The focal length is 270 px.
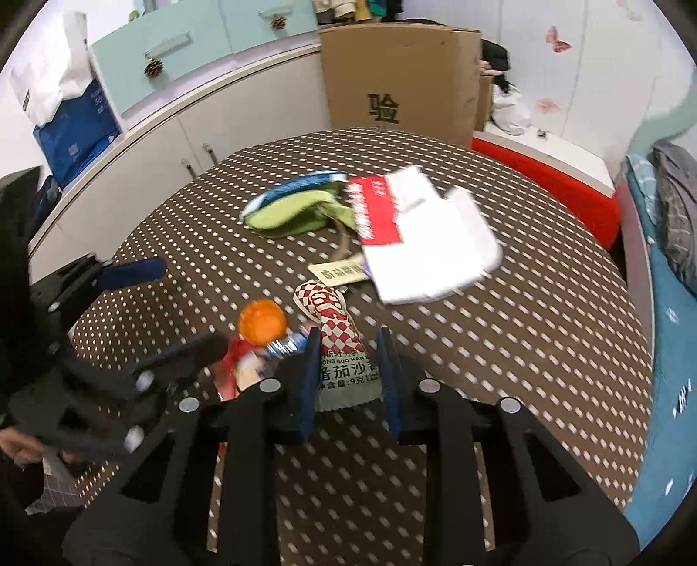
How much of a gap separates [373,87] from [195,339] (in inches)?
32.78

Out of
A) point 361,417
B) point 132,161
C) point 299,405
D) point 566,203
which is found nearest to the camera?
point 299,405

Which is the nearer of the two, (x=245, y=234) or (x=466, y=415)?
(x=466, y=415)

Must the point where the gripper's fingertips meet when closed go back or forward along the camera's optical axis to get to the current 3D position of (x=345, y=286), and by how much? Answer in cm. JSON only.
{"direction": "forward", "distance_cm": 4.8}

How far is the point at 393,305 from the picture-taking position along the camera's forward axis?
0.554 ft

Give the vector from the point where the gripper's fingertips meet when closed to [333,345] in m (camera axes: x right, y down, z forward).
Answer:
(-0.008, -0.002, -0.014)

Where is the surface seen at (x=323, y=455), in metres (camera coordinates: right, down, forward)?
(-0.014, 0.101, 0.119)

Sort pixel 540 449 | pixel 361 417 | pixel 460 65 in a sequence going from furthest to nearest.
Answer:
pixel 460 65
pixel 361 417
pixel 540 449

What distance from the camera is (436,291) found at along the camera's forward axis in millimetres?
158

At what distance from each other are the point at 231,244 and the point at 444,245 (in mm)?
175

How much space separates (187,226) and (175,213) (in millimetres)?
41

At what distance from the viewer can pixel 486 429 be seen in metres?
0.06

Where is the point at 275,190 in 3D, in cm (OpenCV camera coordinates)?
(-6.5, -6.8, 22.3)

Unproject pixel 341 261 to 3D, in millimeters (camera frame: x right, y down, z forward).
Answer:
(-6, -4, 188)

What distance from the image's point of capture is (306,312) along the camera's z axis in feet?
0.45

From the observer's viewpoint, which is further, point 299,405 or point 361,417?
point 361,417

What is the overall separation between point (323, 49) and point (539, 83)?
0.99 metres

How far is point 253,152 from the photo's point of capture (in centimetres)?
32.0

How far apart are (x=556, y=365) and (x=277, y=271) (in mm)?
208

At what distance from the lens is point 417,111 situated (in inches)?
26.73

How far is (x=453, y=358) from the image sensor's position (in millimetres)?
143

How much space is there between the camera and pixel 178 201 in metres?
0.28

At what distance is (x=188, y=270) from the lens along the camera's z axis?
210mm

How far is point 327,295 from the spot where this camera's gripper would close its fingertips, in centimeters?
2.7

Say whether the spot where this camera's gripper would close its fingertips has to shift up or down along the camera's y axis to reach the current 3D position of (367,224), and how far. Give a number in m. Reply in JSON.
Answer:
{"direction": "up", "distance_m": 0.066}

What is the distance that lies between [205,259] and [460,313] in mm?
209

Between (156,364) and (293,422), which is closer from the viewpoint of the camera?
(293,422)
